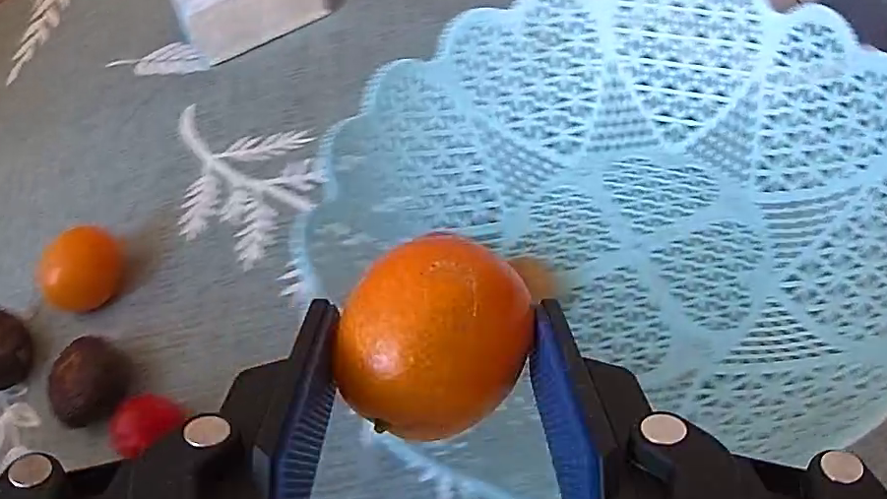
1. Is the small brown fruit at (89, 380) at a larger or smaller distance from the camera than the orange fruit at (438, 322)? Say farther or closer.
farther
2. Is the orange fruit at (438, 322) too wide to fit between gripper fingers that open to 1.5cm?
yes
3. The light blue lattice basket at (733, 198) doesn't move. Which way, right or left, does the small brown fruit at (89, 380) need to travel in the image to reach it?
right
4. With the red tomato at (143, 420) as the reference, is the orange fruit at (438, 322) down or up on screen?
up
